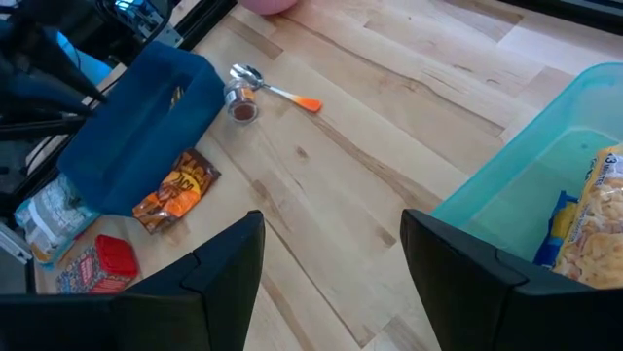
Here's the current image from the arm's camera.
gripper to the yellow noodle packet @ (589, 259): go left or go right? right
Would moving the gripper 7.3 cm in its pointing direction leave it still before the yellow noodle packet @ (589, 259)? no
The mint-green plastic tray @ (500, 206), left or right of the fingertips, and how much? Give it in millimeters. right: 150 mm
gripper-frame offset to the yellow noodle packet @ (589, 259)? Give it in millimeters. right: 144 mm; down: 50 mm; forward: 51 mm
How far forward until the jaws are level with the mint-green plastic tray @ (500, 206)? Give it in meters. ~0.144 m
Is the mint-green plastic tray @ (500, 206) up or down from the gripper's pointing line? down
